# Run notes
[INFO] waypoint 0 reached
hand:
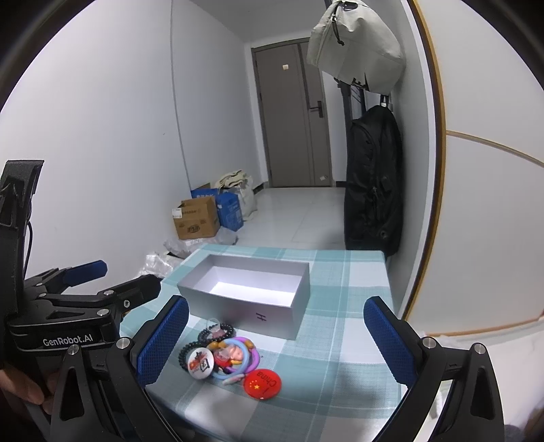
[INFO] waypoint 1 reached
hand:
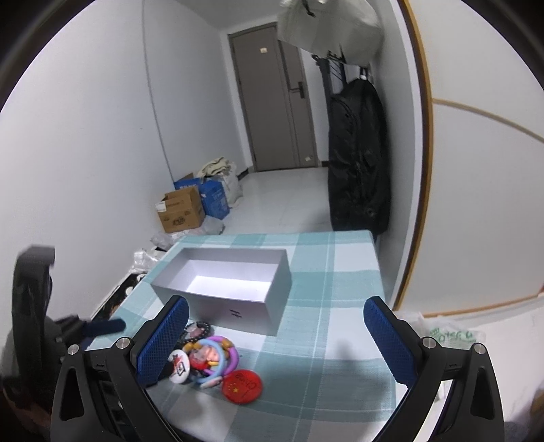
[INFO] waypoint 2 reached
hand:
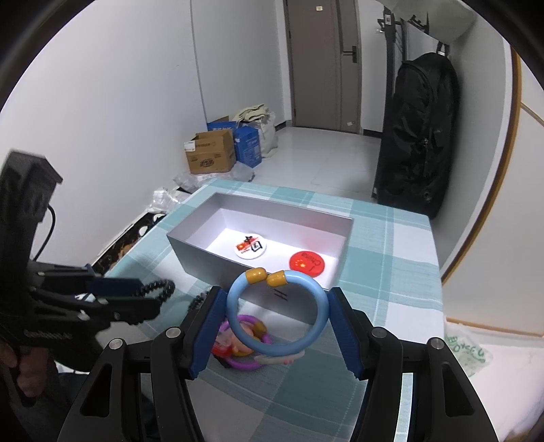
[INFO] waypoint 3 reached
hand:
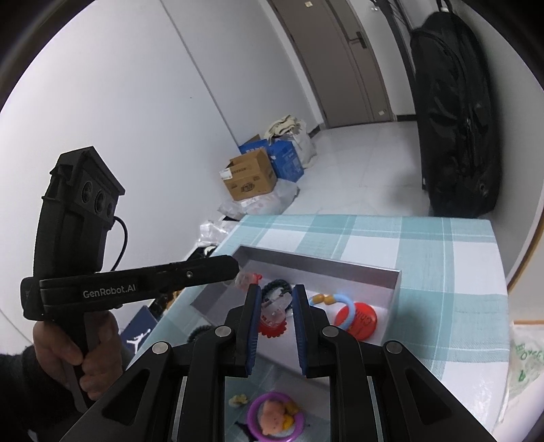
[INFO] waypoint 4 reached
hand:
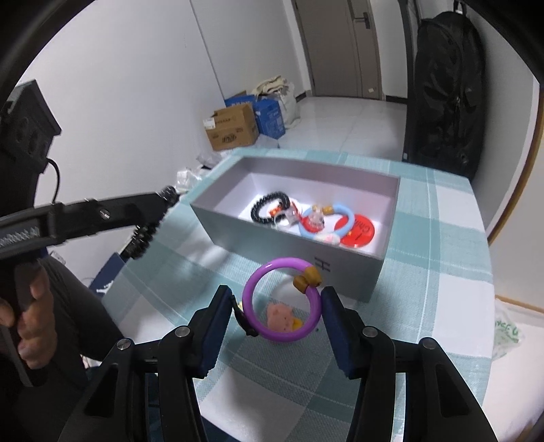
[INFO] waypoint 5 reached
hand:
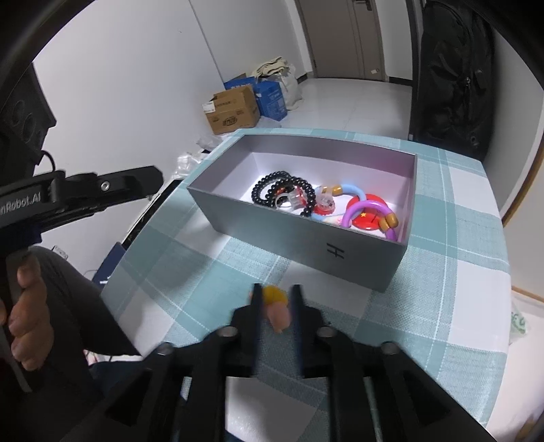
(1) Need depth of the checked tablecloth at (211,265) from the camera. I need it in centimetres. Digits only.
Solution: 19.3
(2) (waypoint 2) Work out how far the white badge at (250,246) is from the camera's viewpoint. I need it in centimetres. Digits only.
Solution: 26.5
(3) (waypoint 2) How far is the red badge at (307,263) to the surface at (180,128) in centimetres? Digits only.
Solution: 123.2
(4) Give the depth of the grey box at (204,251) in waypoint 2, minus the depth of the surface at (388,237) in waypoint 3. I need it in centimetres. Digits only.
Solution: -5.6
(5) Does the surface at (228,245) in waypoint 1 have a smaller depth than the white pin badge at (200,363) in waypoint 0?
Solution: no
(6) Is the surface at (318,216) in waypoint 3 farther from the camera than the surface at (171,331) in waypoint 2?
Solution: yes
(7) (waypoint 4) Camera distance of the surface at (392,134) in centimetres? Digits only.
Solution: 117.4
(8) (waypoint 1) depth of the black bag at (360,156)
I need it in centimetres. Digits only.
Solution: 42.6
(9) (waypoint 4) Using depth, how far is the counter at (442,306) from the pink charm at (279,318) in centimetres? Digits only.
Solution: 14.0
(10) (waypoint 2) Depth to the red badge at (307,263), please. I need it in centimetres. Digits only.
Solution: 23.7
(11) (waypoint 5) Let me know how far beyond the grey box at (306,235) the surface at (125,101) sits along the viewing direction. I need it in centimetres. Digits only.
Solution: 49.6
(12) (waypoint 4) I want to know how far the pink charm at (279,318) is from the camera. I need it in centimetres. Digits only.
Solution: 14.3
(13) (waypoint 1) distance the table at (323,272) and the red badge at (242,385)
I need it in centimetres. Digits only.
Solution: 20.2
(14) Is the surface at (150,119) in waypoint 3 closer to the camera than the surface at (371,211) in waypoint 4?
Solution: no
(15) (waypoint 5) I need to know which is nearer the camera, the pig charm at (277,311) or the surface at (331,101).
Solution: pig charm at (277,311)
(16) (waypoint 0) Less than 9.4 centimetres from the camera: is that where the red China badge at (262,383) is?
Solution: no
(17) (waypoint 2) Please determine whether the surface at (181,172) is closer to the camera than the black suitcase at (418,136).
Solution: no
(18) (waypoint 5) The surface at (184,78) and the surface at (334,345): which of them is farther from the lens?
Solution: surface at (184,78)
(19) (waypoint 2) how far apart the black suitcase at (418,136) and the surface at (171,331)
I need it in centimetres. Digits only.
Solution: 47.3
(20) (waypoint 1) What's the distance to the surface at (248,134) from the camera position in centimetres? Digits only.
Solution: 239.1
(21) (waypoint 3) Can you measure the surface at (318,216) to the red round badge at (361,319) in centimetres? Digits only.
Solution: 19.8
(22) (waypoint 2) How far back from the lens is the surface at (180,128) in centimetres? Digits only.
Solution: 105.2
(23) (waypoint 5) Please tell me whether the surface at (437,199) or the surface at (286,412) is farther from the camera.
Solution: surface at (437,199)
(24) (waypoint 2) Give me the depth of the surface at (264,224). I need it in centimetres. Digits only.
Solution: 26.9
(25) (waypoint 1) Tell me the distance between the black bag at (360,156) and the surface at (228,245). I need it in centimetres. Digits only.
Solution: 35.5
